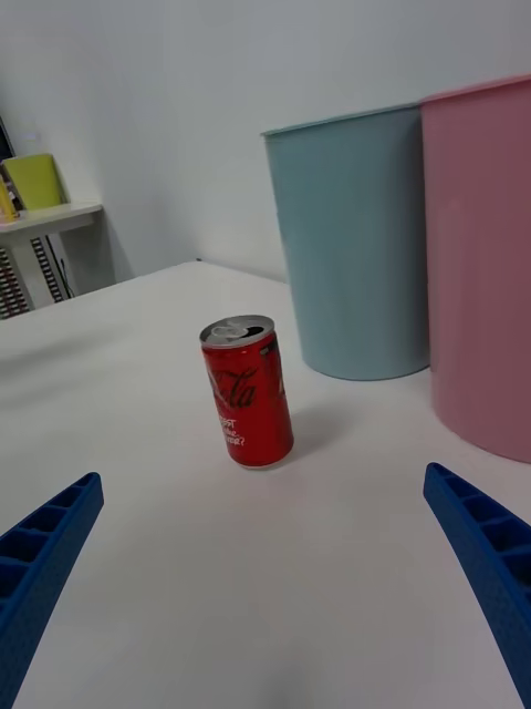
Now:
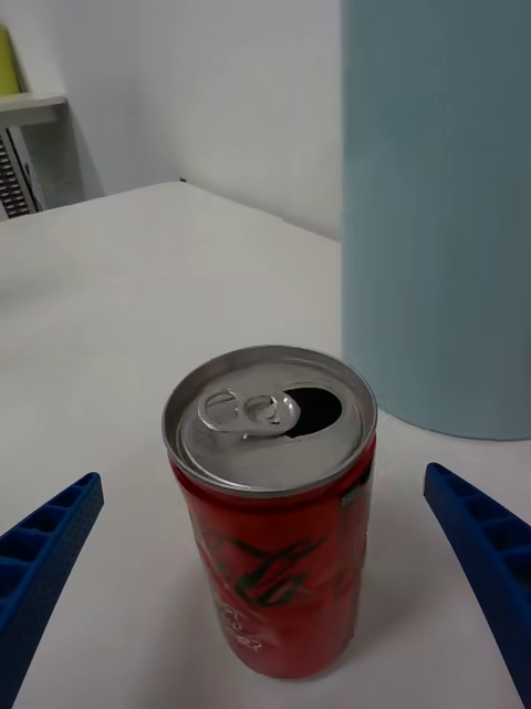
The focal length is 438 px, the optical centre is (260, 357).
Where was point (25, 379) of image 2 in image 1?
[109, 382]
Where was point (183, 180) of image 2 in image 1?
[198, 259]
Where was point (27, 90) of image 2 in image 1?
[67, 201]
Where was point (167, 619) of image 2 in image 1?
[203, 460]
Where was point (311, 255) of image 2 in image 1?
[289, 300]
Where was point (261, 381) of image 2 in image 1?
[234, 324]
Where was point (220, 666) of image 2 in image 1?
[229, 470]
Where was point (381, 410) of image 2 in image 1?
[321, 373]
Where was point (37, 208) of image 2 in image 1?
[69, 295]
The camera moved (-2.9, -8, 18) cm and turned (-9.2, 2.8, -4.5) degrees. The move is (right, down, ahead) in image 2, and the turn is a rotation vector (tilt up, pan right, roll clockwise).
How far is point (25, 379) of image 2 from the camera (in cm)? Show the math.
Match in image 1: (109, 382)
Lens distortion: small
With the camera's turn undone = (109, 382) rotated by (9.2, -2.8, 4.5) degrees = (85, 298)
Shift in y = 298 - 379 = -81 px
Pixels from centre = 298 - 357 = -59 px
Depth = (focal length * move down - pixels from centre * move ahead) / shift = (438 * (-8) - (-59) * 18) / (-81) = (-3504 - (-1062)) / (-81) = -2442 / (-81) = 30.1 cm
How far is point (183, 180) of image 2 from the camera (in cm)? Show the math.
Match in image 1: (198, 259)
Lens distortion: small
With the camera's turn undone = (198, 259) rotated by (9.2, -2.8, 4.5) degrees = (183, 175)
Shift in y = 175 - 180 = -5 px, too small to triangulate
Estimated depth ≈ 76.1 cm
